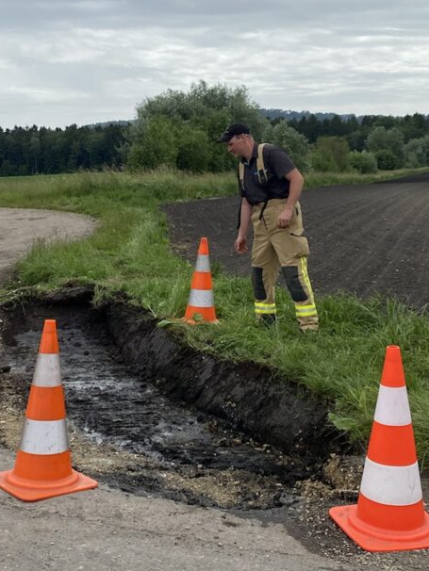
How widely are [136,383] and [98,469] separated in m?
2.45

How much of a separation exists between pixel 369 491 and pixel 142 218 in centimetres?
1583

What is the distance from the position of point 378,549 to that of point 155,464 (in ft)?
5.96

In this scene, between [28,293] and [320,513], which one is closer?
[320,513]

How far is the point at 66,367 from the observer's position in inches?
303

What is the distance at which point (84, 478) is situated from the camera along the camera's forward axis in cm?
425

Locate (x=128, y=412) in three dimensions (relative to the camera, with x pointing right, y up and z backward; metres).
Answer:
(-0.67, -0.98, -6.34)

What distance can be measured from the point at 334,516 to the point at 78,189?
1041 inches

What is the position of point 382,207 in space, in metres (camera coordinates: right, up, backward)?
(5.63, 2.63, -27.66)

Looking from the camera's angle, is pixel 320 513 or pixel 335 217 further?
pixel 335 217

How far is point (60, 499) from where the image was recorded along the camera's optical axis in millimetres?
3984

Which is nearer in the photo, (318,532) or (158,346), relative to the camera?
(318,532)

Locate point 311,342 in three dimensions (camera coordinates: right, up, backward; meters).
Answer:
(0.79, -0.46, -6.73)

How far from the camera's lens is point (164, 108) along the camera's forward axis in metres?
57.5

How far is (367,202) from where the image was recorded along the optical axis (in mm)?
31622

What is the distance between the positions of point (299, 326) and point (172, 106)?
52180 mm

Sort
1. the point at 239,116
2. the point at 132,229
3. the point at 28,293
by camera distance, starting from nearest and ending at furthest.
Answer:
1. the point at 28,293
2. the point at 132,229
3. the point at 239,116

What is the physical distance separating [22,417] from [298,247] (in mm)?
2798

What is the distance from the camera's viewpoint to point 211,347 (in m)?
7.07

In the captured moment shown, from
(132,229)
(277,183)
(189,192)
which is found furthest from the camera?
(189,192)

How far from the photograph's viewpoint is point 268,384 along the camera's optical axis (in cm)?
619

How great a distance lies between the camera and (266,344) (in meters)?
6.77

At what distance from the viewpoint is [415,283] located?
1020 cm
